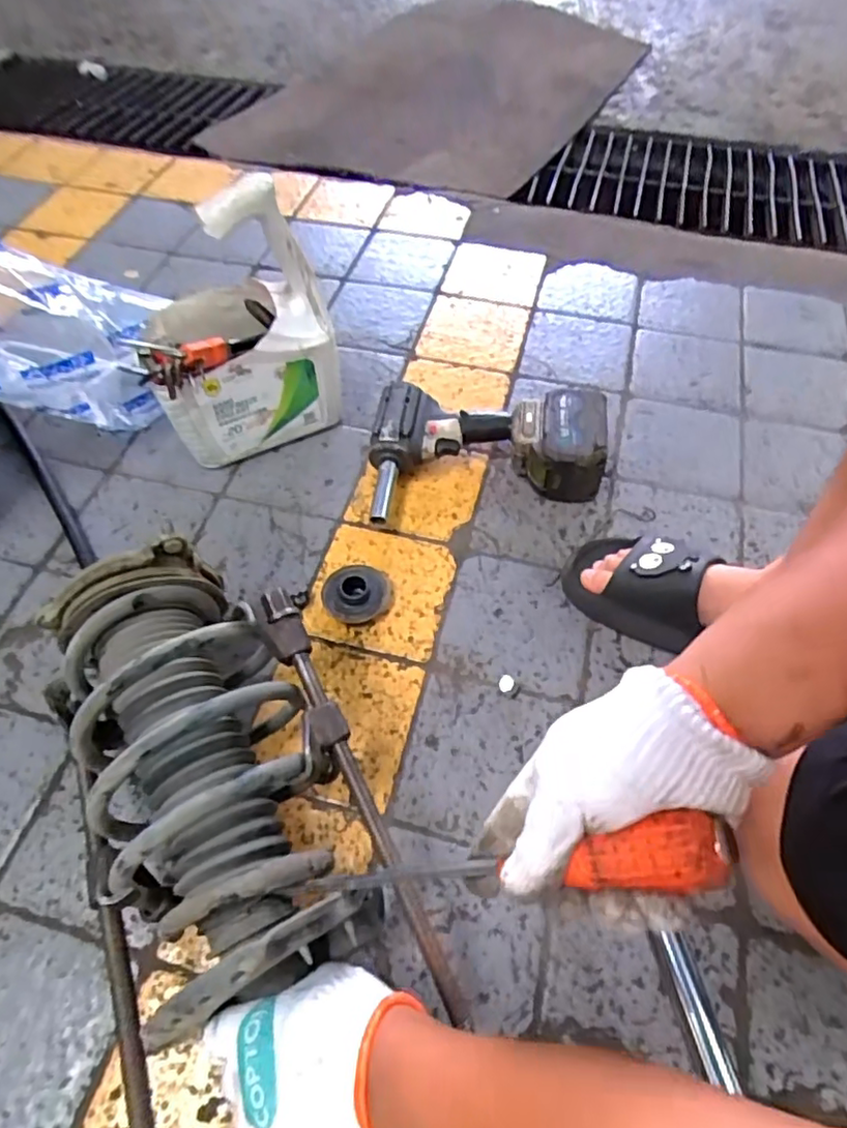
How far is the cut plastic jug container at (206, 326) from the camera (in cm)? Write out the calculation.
Edge pixels: (196, 206), (295, 441)
Physical size across the view: about 30.1 cm
Apparent size = sqrt((295 - 196)^2 + (441 - 206)^2) = 255 px
Focal length: about 630 px
Depth = focal length * physical size / apparent size = 630 * 30.1 / 255 = 74.4 cm
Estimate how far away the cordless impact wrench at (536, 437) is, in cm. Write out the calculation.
Edge pixels: (368, 452), (607, 452)
Physical size across the view: about 28.9 cm
Apparent size = 607 - 368 = 239 px
Depth = focal length * physical size / apparent size = 630 * 28.9 / 239 = 76.2 cm
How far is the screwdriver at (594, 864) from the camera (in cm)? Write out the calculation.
Edge pixels: (303, 883), (727, 883)
Physical size across the view: about 23.7 cm
Apparent size = 727 - 303 = 424 px
Depth = focal length * physical size / apparent size = 630 * 23.7 / 424 = 35.2 cm
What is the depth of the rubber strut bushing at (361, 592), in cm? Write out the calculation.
Edge pixels: (320, 595), (393, 595)
Physical size across the view: about 7.9 cm
Apparent size = 393 - 320 = 73 px
Depth = focal length * physical size / apparent size = 630 * 7.9 / 73 = 68.2 cm
